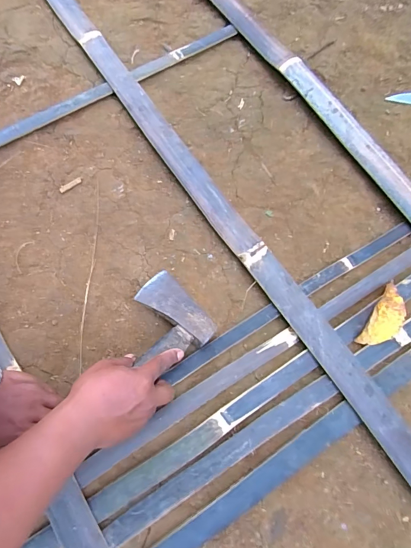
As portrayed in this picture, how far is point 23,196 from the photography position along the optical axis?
21.53 inches

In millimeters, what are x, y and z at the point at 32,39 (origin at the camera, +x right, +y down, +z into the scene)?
(-354, -473, 632)

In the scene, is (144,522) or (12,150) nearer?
(144,522)

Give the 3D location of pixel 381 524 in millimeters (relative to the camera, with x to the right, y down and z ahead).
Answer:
(219, 323, 474)

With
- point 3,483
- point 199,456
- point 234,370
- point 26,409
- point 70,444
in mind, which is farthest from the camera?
point 234,370

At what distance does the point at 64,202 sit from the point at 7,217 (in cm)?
10.0

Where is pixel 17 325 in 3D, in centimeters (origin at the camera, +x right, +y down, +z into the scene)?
(-29.0, 7.8, 47.6)

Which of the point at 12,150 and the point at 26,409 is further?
the point at 12,150

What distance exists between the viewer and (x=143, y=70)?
630 millimetres

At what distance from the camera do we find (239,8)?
70.1 cm

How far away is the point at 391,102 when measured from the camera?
70.4 centimetres

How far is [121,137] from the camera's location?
60.0 centimetres

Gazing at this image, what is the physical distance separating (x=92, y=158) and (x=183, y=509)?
0.56m

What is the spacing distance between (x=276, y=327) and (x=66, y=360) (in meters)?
0.32

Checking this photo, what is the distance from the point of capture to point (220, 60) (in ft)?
2.23

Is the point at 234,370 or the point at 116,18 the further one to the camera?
the point at 116,18

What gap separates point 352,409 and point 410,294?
205 mm

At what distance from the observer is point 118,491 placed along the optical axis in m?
0.42

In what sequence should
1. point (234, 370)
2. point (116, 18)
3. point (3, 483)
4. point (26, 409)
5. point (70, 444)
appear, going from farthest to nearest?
point (116, 18)
point (234, 370)
point (26, 409)
point (70, 444)
point (3, 483)

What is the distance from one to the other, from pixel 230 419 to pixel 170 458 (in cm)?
9.6

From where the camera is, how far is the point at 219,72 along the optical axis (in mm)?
670

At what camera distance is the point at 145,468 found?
1.426ft

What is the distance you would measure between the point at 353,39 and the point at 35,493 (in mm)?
917
